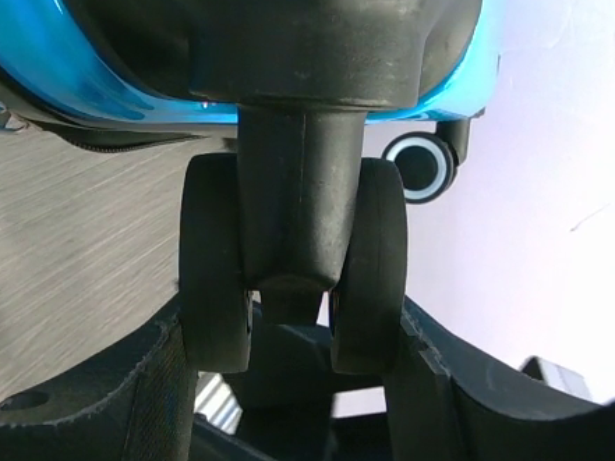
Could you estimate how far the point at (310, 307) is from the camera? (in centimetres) 11.0 cm
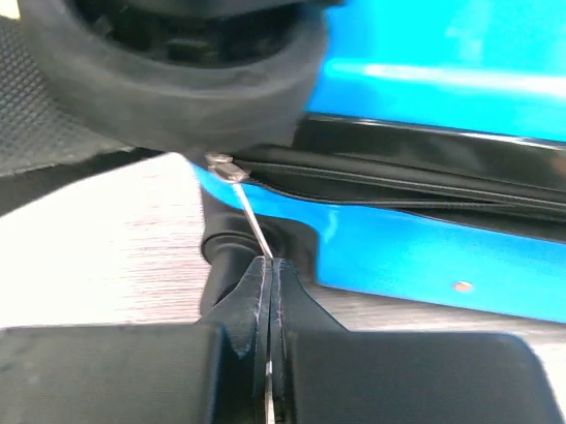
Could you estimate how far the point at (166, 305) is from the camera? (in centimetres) 25.3 cm
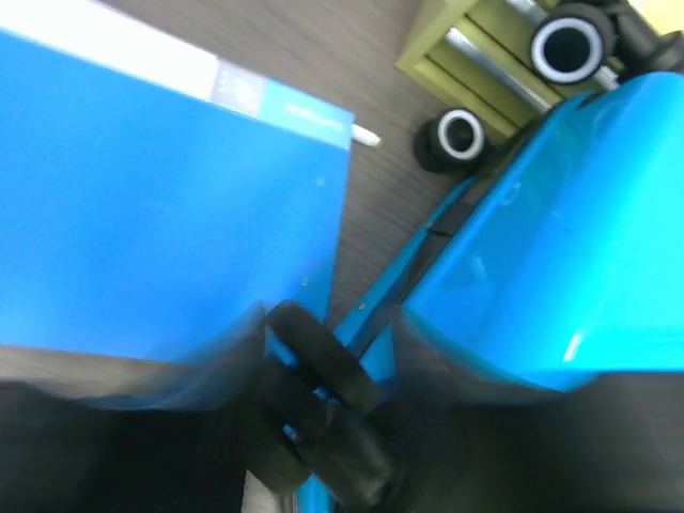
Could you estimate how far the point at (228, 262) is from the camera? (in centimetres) 32.8 cm
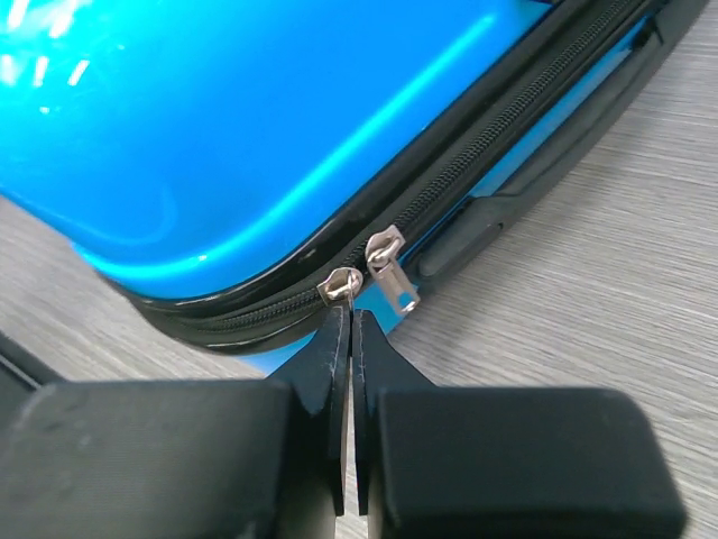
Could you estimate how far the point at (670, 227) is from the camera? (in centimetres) 25.3 cm
